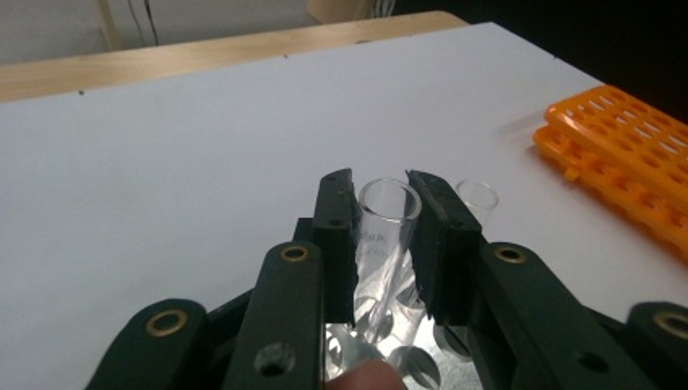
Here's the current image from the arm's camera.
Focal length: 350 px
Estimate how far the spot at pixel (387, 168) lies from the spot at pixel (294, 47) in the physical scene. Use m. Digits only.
0.258

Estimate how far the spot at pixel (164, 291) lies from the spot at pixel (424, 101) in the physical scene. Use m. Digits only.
0.307

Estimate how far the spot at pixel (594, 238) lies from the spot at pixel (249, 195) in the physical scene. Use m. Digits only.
0.273

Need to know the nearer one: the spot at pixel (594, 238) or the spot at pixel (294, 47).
spot at pixel (594, 238)

